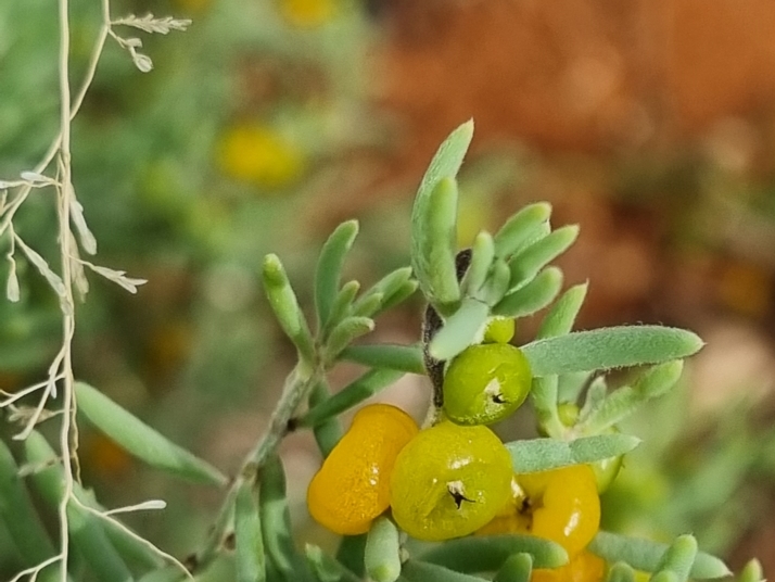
Q: How far do you reckon the fleshy green leaf near 423,197 is from the ripe yellow fruit near 360,470 (m)? Round it. Just the number.
A: 0.02
Q: Looking at this photo, what's the depth of the small green fruit near 485,384 (m)? Round it. Just the number.
A: 0.09
